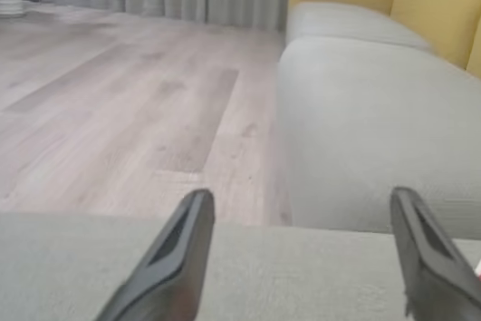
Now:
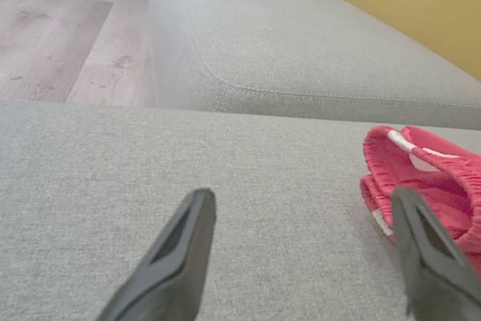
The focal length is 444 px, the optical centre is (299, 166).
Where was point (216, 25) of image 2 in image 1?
[354, 119]
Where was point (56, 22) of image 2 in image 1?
[191, 91]
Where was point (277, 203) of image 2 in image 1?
out of view
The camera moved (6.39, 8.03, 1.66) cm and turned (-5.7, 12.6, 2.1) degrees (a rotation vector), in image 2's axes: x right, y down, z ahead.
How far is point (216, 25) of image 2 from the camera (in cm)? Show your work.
In image 1: (354, 119)
Lens distortion: small
Without the rotation = (354, 119) rotated by (5.7, -12.6, -2.1) degrees = (253, 74)
Disparity in y = 74 - 25 = 49 px
Pixels from centre = 74 - 166 = -92 px
Depth = (focal length * move down - pixels from centre * move ahead) / disparity = (444 * 8.03 - (-92) * 1.66) / 49 = (3565.32 - (-152.72)) / 49 = 3718.04 / 49 = 75.9 cm
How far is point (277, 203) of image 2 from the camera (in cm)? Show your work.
In image 1: out of view, so can't triangulate
Depth ≈ 27.8 cm
